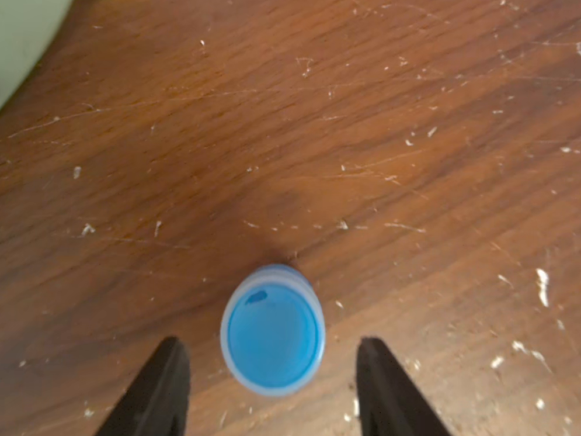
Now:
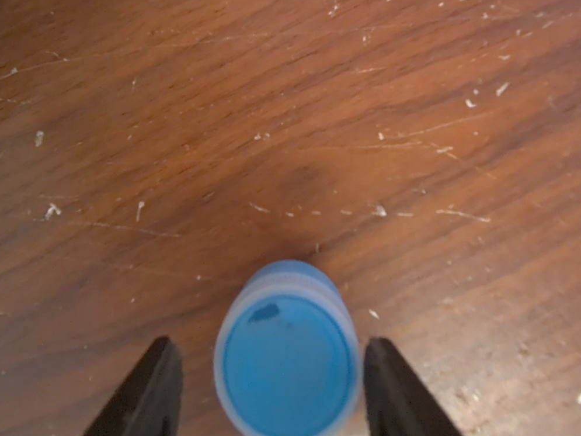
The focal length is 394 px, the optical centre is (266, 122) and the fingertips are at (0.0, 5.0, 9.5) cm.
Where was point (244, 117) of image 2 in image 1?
[239, 154]
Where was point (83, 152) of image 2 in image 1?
[112, 182]
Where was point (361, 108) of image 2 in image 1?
[327, 147]
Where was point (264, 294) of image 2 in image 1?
[256, 283]
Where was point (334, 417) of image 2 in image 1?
[306, 370]
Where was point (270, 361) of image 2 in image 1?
[260, 331]
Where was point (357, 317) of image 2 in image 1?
[326, 306]
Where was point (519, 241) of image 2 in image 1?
[446, 246]
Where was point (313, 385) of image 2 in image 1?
[290, 347]
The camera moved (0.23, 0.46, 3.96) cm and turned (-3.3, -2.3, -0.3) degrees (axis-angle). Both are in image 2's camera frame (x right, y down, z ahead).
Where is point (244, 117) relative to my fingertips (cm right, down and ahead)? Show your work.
In image 1: (239, 154)
Lens distortion: small, but non-square pixels can throw off triangulation
Depth ≈ 12.9 cm
Right of the camera = (x - centre x) * depth / focal length = (244 - 266) * 12.9 / 394 = -0.7 cm
Down from the camera = (y - centre y) * depth / focal length = (117 - 122) * 12.9 / 394 = -0.2 cm
From the fingertips = (right, down, depth) - fingertips = (-0.7, -0.2, 12.9) - (0.0, 5.0, 9.5) = (-0.7, -5.2, 3.4) cm
Between the fingers? no
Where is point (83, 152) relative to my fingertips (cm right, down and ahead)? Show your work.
In image 1: (112, 182)
Lens distortion: small
Corrected for the turn = (112, 182) rotated by (3.3, 2.3, 0.3) degrees = (131, 158)
Parallax in x = 131 - 83 = 48 px
Pixels from centre = 131 - 266 = -135 px
Depth = (focal length * move right - pixels from centre * move ahead) / parallax = (394 * 0.23 - (-135) * 3.96) / 48 = (90.62 - (-534.6)) / 48 = 625.22 / 48 = 13.0 cm
Right of the camera = (x - centre x) * depth / focal length = (83 - 266) * 13.0 / 394 = -6.0 cm
Down from the camera = (y - centre y) * depth / focal length = (152 - 122) * 13.0 / 394 = 1.0 cm
From the fingertips = (right, down, depth) - fingertips = (-6.0, 1.0, 13.0) - (0.0, 5.0, 9.5) = (-6.0, -4.0, 3.5) cm
Between the fingers? no
